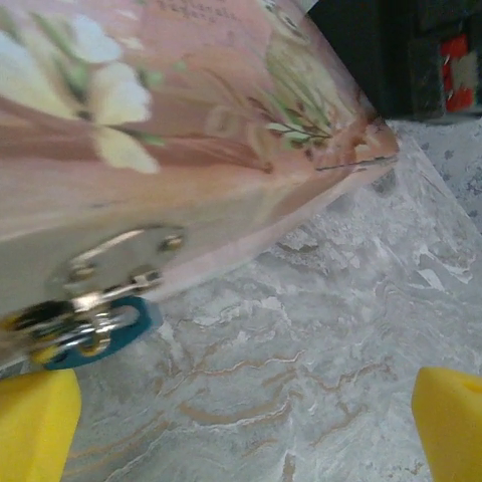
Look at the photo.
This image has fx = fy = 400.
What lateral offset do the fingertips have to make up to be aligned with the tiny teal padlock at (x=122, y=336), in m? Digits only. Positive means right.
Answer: -0.028
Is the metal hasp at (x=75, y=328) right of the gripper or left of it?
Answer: left
